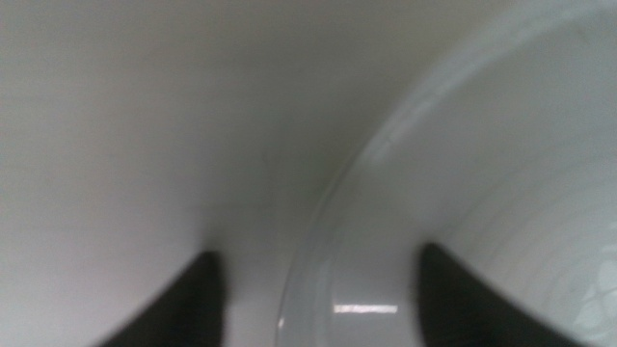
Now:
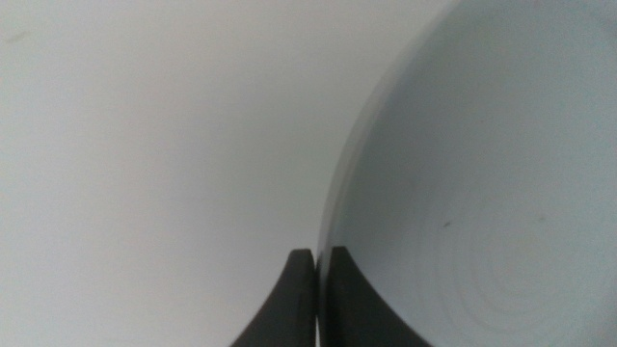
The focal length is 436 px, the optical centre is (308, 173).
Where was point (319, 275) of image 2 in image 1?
moved
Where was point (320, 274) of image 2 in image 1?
moved
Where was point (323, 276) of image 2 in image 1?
moved
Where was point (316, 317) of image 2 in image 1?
on the gripper
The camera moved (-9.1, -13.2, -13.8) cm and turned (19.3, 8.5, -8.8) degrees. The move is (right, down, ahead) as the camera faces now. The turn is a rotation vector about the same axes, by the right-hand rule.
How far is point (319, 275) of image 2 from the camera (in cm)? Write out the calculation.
Match in image 1: it moved, so can't triangulate
Depth ≈ 13.1 cm
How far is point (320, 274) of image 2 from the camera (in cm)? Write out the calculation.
Match in image 1: it moved, so can't triangulate
Depth ≈ 13.1 cm
